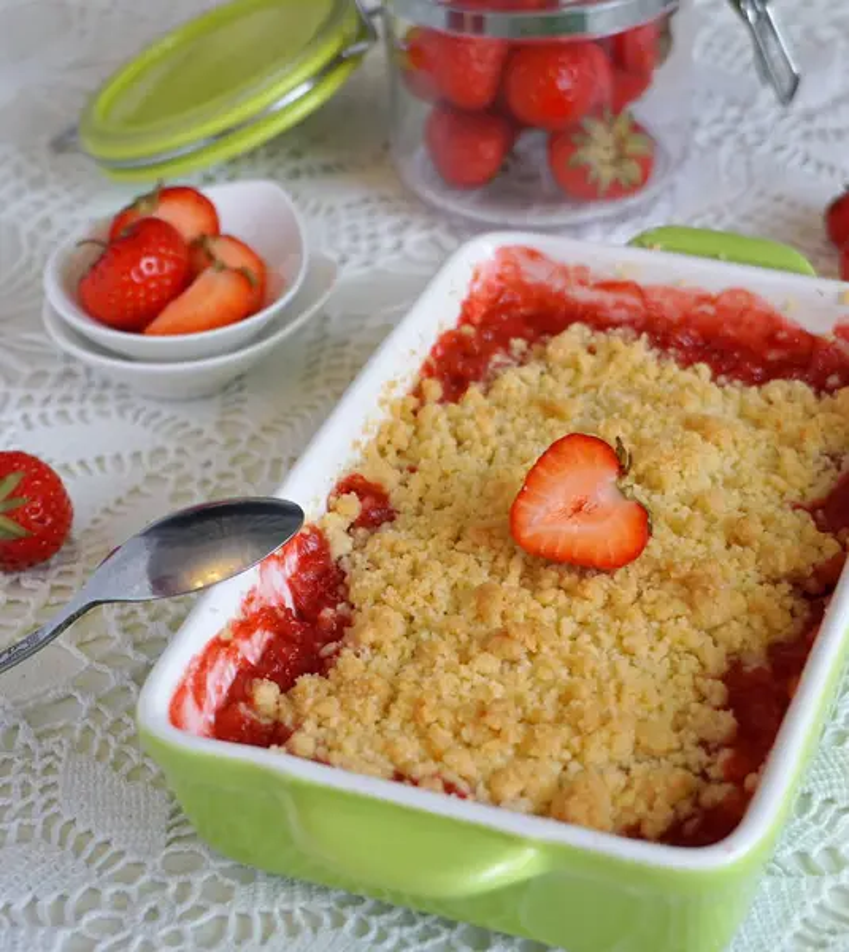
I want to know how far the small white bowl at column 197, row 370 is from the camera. 696 millimeters
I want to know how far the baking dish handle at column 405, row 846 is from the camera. 487 millimeters
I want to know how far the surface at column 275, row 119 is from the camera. 789 millimeters
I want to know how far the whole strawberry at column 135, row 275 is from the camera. 703 millimeters
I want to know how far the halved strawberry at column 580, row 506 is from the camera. 579 millimeters
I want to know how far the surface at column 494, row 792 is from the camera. 520 millimeters
